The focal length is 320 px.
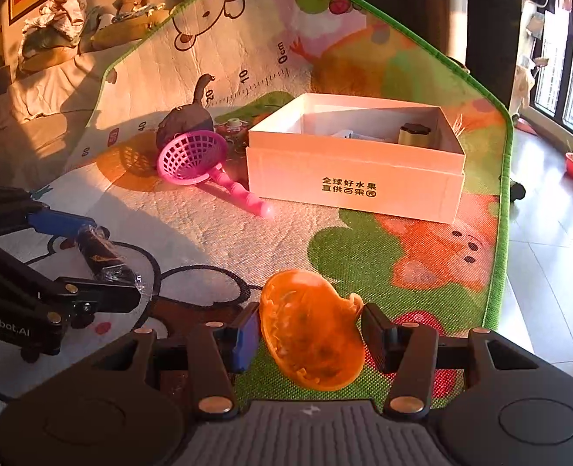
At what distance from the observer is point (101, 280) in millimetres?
165

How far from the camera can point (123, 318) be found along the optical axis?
0.198 meters

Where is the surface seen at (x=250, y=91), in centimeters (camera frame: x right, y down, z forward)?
(-7.9, -29.5, 63.7)

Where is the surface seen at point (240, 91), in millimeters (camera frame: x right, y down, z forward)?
(-101, -302, 650)

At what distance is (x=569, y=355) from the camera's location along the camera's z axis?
25.53 inches

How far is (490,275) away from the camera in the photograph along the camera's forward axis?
217 millimetres

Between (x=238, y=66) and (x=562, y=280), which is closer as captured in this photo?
(x=238, y=66)

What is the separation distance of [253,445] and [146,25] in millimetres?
1533

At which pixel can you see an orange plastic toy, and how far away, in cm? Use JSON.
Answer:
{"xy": [313, 325], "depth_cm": 13.1}

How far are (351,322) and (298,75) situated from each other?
21.91 inches

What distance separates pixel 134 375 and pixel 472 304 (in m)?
0.213

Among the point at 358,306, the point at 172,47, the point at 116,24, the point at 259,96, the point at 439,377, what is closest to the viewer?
the point at 358,306

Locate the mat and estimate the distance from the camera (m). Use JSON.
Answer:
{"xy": [352, 181], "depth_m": 0.282}

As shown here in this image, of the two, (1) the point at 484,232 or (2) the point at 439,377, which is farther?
(1) the point at 484,232

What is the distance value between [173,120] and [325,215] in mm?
232

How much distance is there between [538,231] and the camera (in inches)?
45.39

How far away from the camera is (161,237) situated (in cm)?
27.6

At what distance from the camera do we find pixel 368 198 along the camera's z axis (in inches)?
11.27

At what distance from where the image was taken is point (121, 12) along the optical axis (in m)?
1.170

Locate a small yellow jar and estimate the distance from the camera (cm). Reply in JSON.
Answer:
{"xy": [413, 134], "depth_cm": 36.8}
